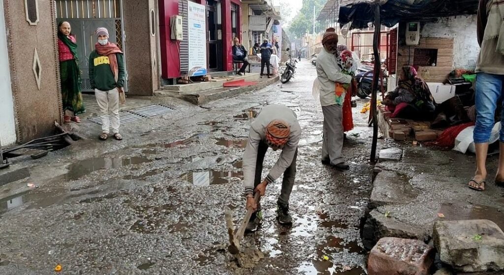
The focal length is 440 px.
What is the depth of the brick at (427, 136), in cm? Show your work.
Edges: (414, 135), (437, 135)
Real span ≈ 32.4 cm
Span in pixels = 437 - 414 = 23 px
Distance from the camera = focal length × real span / span in pixels = 440 × 32.4 / 23 = 619.8 cm
